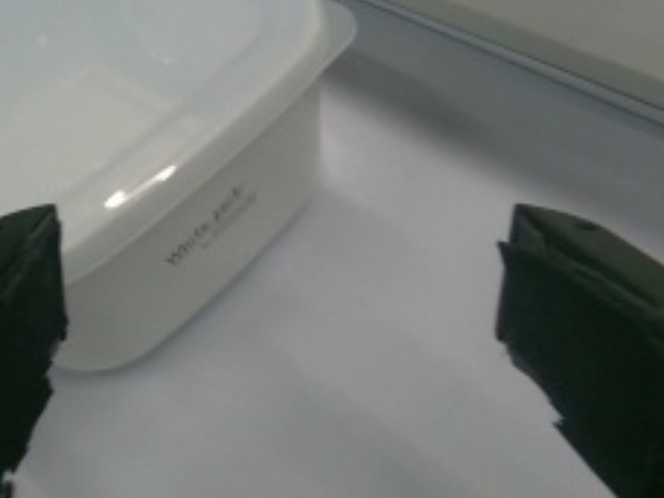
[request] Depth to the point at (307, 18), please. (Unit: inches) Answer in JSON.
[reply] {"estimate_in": 5.9}
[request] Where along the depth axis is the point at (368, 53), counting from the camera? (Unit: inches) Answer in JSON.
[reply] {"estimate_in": 9.2}
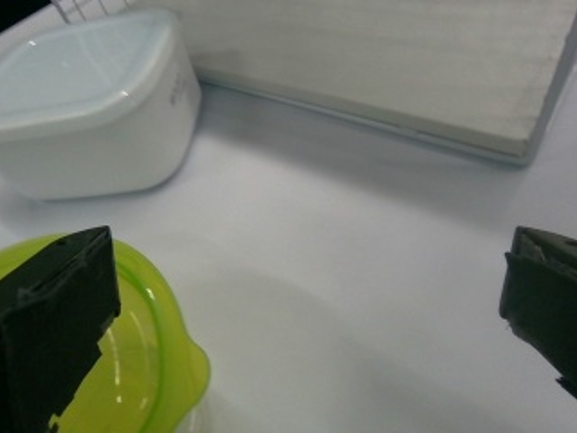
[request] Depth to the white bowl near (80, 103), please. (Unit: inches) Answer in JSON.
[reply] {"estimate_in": 7.2}
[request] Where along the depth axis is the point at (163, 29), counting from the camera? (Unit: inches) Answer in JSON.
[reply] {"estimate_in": 8.6}
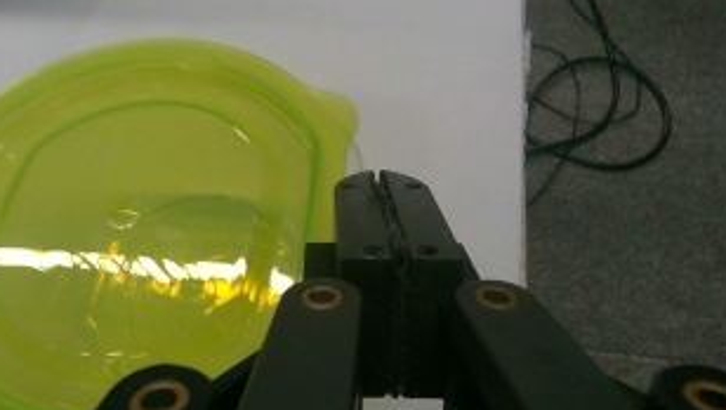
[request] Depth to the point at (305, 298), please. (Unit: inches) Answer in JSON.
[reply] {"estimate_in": 2.9}
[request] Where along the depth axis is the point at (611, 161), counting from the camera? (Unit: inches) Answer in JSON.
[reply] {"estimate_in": 39.0}
